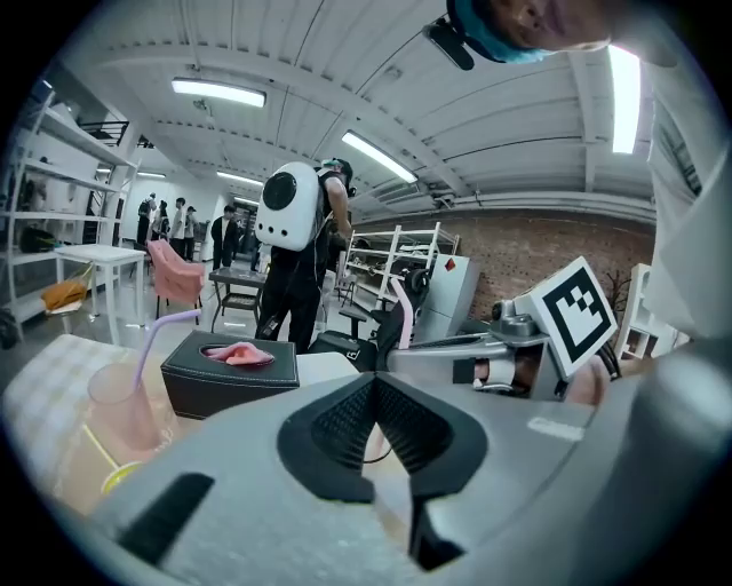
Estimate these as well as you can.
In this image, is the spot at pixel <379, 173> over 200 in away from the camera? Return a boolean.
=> false
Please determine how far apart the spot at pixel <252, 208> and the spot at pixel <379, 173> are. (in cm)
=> 452.8 cm
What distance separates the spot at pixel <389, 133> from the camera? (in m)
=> 1.659 m
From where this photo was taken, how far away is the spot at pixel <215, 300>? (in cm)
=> 217.6 cm
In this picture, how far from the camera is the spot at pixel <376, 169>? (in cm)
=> 295.5 cm
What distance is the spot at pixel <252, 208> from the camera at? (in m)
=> 4.826 m
